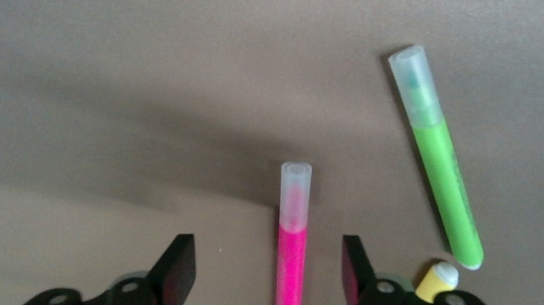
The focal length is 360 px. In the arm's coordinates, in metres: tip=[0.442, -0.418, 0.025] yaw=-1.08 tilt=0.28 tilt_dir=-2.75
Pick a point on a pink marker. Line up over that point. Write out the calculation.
Pink marker: at (290, 274)
Going straight down, the gripper lands at: (274, 216)
Offset right in the image ≈ 0.008 m
Offset up in the image ≈ -0.034 m
Image right, in the arm's axes = (cos(yaw), sin(yaw)) = (cos(-1.08), sin(-1.08)) = (0.471, -0.882)
Image up, in the arm's axes = (-sin(yaw), cos(yaw)) = (0.882, 0.471)
Move = offset right × image right + offset up × image up = 0.008 × (0.471, -0.882) + (-0.034) × (0.882, 0.471) = (-0.026, -0.023) m
Target = tip + move = (0.442, -0.418) + (-0.026, -0.023) = (0.416, -0.441) m
Length of the move = √((-0.026)² + (-0.023)²) = 0.035 m
Lined up before the move (within 0.02 m)? 0.035 ≥ 0.02, so no
